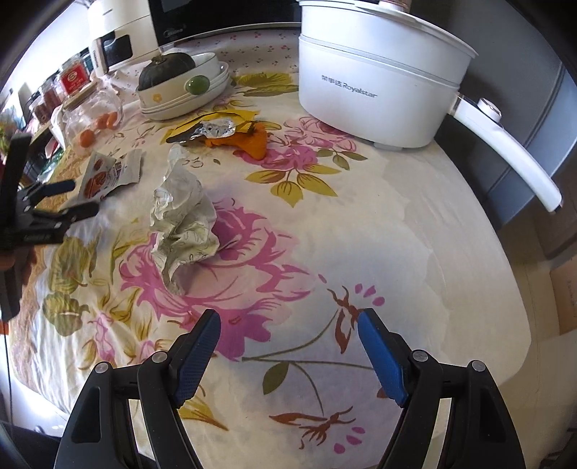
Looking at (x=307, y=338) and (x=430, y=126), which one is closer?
(x=307, y=338)

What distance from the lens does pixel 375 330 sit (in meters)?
0.091

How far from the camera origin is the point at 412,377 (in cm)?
6.3

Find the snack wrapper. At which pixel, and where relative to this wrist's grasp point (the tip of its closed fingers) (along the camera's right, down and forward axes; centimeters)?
(108,173), offset (-25.0, -14.6, 8.4)

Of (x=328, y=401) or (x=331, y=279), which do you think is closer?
(x=328, y=401)

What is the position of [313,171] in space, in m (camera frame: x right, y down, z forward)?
(0.024, -0.084, 0.217)

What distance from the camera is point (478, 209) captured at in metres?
0.206

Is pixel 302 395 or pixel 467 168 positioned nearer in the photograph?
pixel 302 395

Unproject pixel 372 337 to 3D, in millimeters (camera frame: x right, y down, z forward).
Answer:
(38, 39, 93)

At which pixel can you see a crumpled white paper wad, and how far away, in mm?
(184,220), 144 mm

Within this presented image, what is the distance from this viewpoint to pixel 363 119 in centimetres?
20.8

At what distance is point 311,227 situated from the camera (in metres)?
0.186

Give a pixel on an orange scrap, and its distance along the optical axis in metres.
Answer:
(252, 141), 0.211 metres

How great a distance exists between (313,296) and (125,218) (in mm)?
215

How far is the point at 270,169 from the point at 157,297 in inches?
6.42

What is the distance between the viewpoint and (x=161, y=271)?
13.7 centimetres

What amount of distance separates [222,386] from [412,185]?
0.264 meters

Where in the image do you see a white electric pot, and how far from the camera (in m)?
(375,86), 0.165 m

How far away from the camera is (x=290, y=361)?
0.453 ft

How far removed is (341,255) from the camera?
175 millimetres

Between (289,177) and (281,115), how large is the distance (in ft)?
0.422
